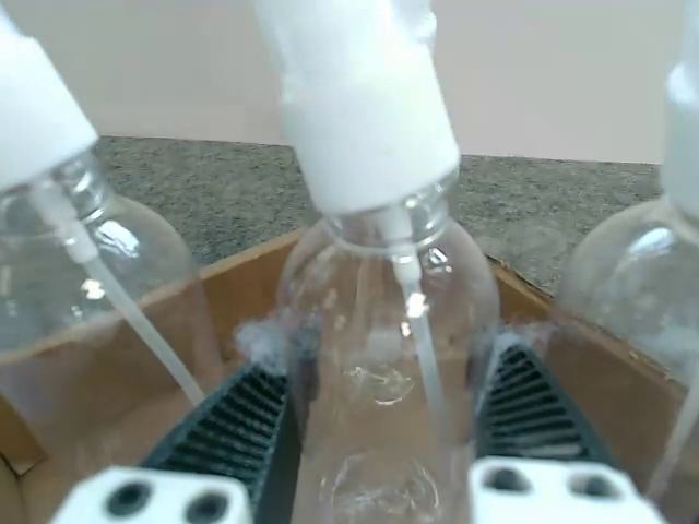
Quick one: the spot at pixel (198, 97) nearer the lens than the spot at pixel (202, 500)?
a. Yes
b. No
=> b
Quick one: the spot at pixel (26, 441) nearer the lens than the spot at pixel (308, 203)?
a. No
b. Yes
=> b
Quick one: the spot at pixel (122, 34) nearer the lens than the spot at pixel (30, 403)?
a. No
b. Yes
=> a
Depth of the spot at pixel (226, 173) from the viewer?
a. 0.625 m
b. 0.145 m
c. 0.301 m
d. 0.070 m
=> c
